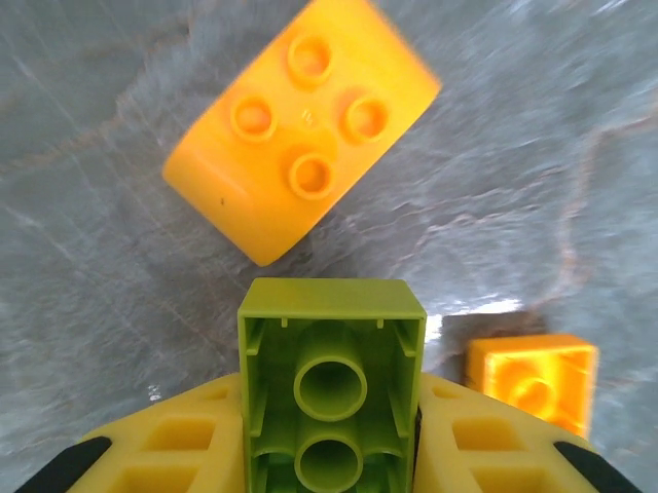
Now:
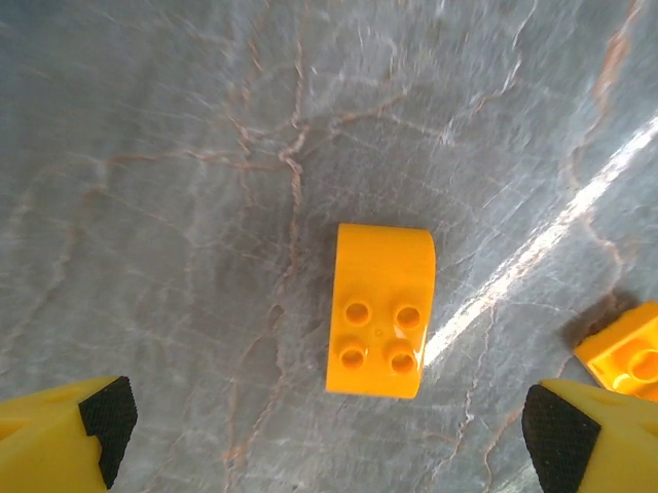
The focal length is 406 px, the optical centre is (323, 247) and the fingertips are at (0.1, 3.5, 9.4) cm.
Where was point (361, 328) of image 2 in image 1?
[292, 96]
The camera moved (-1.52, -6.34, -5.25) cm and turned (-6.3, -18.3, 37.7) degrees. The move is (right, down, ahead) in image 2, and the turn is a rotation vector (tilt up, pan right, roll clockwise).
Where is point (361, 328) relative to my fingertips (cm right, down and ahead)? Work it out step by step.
Same point in image 1: (292, 96)
Lens distortion: small
With the camera's turn undone = (292, 96) rotated by (6.3, 18.3, -37.7) degrees = (311, 59)
Parallax in y = 59 − 328 = -269 px
Pixels from centre = 59 − 247 = -188 px
Depth = (focal length × move down − pixels from centre × move ahead) ÷ parallax = (406 × (-6.34) − (-188) × (-5.25)) ÷ (-269) = (-2574.04 − 987) ÷ (-269) = -3561.04 ÷ (-269) = 13.2 cm
Right of the camera = (x − centre x) × depth ÷ focal length = (361 − 323) × 13.2 ÷ 406 = 1.2 cm
Down from the camera = (y − centre y) × depth ÷ focal length = (328 − 247) × 13.2 ÷ 406 = 2.6 cm
From the fingertips = (right, down, depth) − fingertips = (1.2, 2.6, 13.2) − (0.1, 3.5, 9.4) = (1.1, -0.9, 3.8) cm
Between the fingers? no
